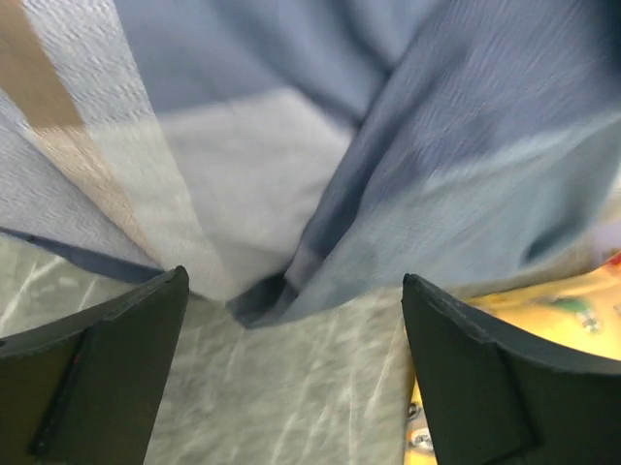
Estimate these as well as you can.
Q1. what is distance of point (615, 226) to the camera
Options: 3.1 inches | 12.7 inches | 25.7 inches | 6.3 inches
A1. 25.7 inches

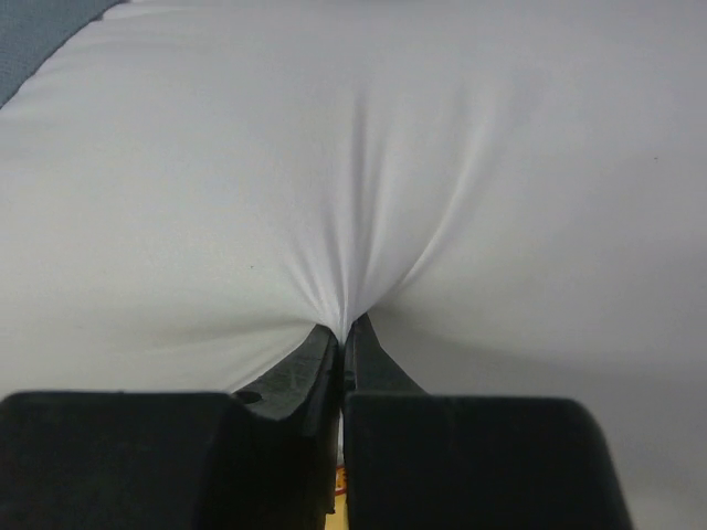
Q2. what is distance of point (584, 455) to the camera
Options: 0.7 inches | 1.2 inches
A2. 1.2 inches

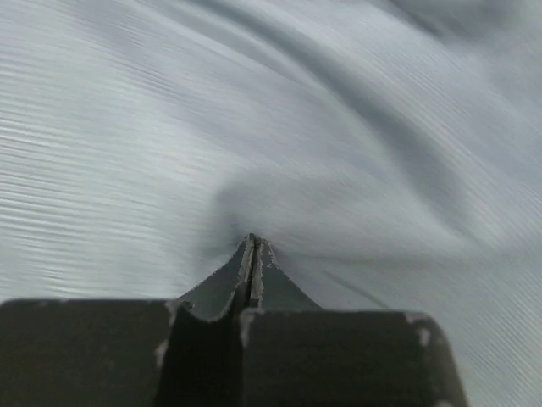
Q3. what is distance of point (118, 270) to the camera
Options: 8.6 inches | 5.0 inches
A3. 5.0 inches

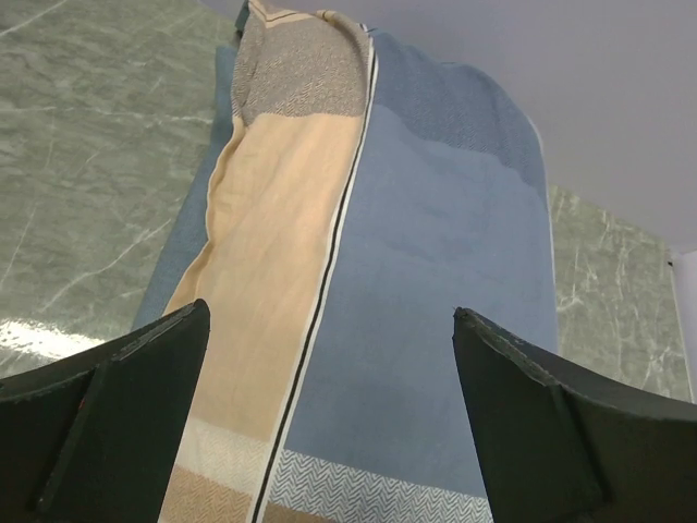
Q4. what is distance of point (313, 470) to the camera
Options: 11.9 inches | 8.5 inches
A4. 8.5 inches

